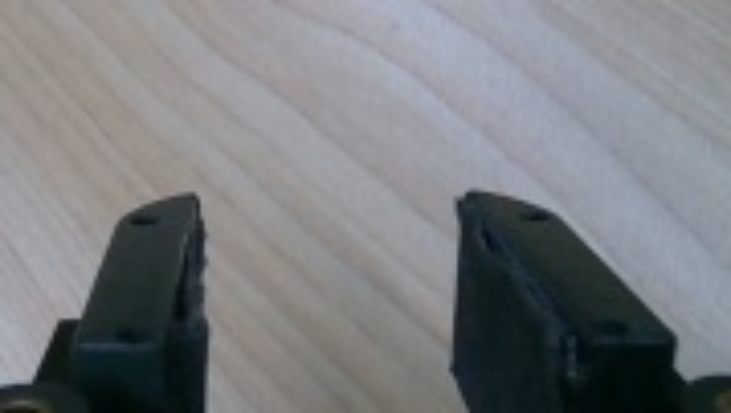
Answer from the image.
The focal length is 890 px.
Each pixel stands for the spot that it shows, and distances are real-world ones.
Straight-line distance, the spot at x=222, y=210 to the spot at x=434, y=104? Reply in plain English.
The Euclidean distance from the spot at x=222, y=210 to the spot at x=434, y=104 measures 43 mm.
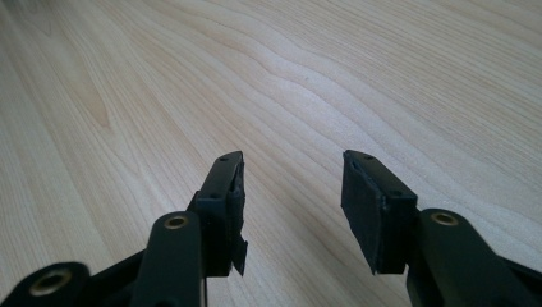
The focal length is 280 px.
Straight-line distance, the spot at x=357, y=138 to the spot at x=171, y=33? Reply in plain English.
The Euclidean distance from the spot at x=357, y=138 to the spot at x=171, y=33 measures 169 mm.
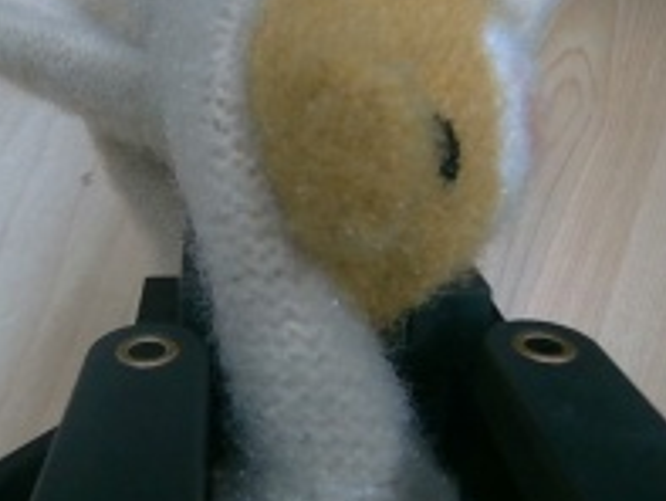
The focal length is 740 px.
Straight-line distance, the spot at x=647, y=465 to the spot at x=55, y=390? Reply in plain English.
The Euclidean distance from the spot at x=647, y=465 to the spot at x=55, y=390 measures 152 mm.
